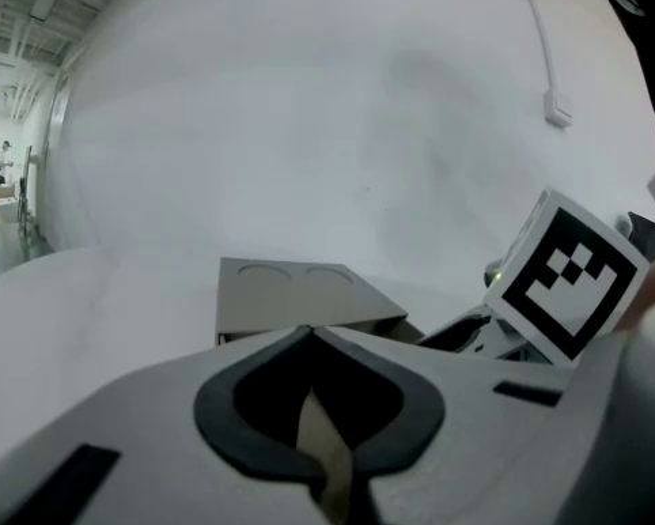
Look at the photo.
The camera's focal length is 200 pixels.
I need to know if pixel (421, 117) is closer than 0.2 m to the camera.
no
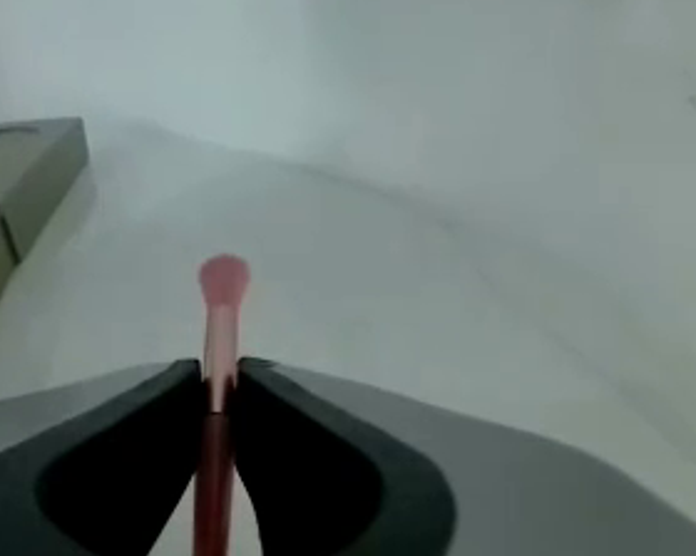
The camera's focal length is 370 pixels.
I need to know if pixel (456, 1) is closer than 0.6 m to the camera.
yes
